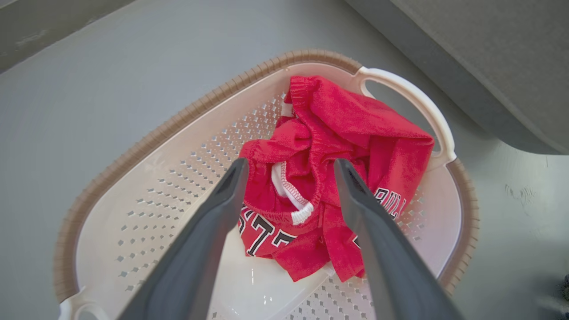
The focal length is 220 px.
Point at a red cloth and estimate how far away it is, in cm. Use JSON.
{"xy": [346, 127], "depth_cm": 16.6}
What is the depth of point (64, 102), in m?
0.289
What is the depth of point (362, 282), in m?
0.203
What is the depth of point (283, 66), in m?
0.193
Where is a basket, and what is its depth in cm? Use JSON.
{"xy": [135, 206], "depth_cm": 18.5}
